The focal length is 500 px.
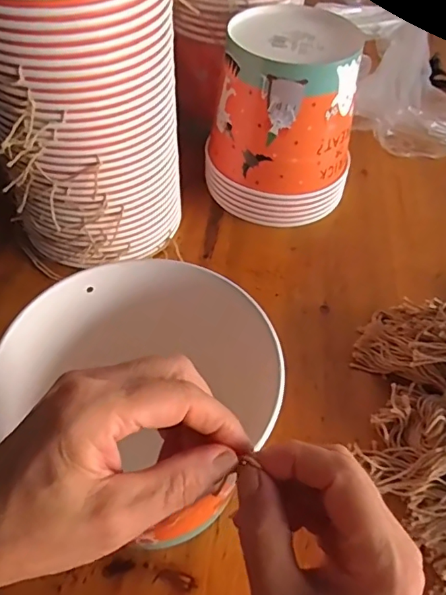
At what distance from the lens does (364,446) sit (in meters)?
0.40

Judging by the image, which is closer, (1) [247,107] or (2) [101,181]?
(2) [101,181]

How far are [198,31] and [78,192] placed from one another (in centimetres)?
23.9

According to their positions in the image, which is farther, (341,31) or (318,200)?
(318,200)

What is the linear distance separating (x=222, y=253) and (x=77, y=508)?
37.4 cm

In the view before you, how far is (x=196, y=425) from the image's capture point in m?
0.21

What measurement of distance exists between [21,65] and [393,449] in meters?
0.40

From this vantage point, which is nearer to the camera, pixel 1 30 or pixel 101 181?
pixel 1 30

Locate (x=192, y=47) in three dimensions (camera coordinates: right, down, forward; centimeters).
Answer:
(-3.3, -27.1, 54.9)

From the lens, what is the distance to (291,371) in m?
0.45

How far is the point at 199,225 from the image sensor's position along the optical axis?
55.7cm

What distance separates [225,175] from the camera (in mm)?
544

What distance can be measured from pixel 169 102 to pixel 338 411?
31.2 cm

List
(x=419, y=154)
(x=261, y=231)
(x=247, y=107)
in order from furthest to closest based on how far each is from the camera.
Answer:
(x=419, y=154) > (x=261, y=231) > (x=247, y=107)

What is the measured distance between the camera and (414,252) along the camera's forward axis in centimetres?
54.6

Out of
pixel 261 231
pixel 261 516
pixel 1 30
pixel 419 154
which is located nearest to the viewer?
pixel 261 516

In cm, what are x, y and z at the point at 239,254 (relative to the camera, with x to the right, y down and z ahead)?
(1.8, -4.5, 53.3)

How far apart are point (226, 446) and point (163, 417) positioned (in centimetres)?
3.3

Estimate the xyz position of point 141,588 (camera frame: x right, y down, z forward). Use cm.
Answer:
(-5.4, 19.3, 33.3)

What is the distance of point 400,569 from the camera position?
0.592 ft

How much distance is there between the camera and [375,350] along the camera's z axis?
0.45 metres

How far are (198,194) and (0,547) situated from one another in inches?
18.21

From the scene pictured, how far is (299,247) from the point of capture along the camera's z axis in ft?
1.78
